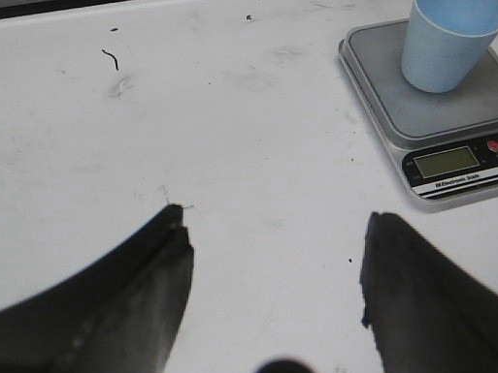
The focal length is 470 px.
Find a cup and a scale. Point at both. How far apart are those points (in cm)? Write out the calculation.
Cup: at (457, 15), depth ~ 42.7 cm
Scale: at (464, 144), depth ~ 42.6 cm
Difference in the image plane ~ 11.5 cm
Depth difference = 42.7 - 42.6 = 0.1 cm
Straight-line distance = sqrt(difference in the image plane**2 + depth difference**2) = sqrt(11.5**2 + 0.1**2) = 11.5 cm
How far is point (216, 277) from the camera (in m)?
0.367
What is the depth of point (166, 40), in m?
0.515
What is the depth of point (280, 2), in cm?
56.4
